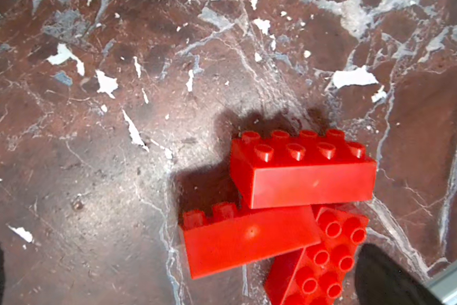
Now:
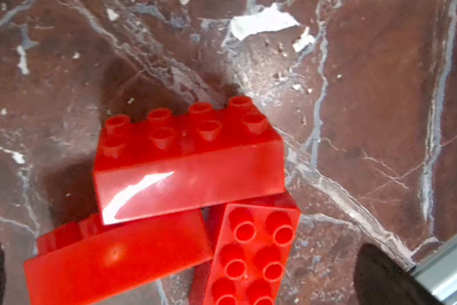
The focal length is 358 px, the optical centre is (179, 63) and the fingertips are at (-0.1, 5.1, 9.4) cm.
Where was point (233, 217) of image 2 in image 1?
[324, 218]
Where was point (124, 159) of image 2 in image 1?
[273, 161]
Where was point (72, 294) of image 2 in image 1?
[219, 258]
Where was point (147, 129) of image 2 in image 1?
[281, 143]
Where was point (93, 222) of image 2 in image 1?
[233, 207]
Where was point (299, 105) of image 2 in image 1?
[368, 141]
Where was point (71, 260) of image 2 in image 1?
[221, 232]
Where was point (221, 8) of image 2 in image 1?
[329, 64]
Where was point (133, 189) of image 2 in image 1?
[276, 184]
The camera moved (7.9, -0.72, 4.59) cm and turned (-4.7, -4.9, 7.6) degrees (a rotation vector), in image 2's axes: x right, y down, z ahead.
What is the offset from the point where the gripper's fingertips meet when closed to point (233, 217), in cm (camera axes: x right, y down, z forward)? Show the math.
In image 1: (324, 218)
Lens distortion: small
Corrected for the turn = (324, 218) rotated by (4.7, 4.9, -7.6) degrees = (374, 167)
Parallax in x = 374 − 233 = 141 px
Pixels from centre = 374 − 179 = 195 px
Depth = (focal length × move right − pixels from centre × move ahead) / parallax = (358 × 7.9 − 195 × 4.59) / 141 = (2828.2 − 895.05) / 141 = 1933.15 / 141 = 13.7 cm
Right of the camera ≈ 2.1 cm
Down from the camera ≈ 5.6 cm
Offset = (right, down, depth) − fingertips = (2.1, 5.6, 13.7) − (-0.1, 5.1, 9.4) = (2.2, 0.5, 4.3) cm
Would the fingertips close on that exact spot? no
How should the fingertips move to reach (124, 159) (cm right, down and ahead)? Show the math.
In image 1: (273, 161)
Lens distortion: small
Corrected for the turn = (273, 161) rotated by (4.7, 4.9, -7.6) degrees = (315, 117)
Parallax in x = 315 − 124 = 191 px
Pixels from centre = 315 − 179 = 136 px
Depth = (focal length × move right − pixels from centre × move ahead) / parallax = (358 × 7.9 − 136 × 4.59) / 191 = (2828.2 − 624.24) / 191 = 2203.96 / 191 = 11.5 cm
Right of the camera ≈ -1.8 cm
Down from the camera ≈ 2.9 cm
Offset = (right, down, depth) − fingertips = (-1.8, 2.9, 11.5) − (-0.1, 5.1, 9.4) = (-1.7, -2.2, 2.1) cm
Would the fingertips close on that exact spot? no
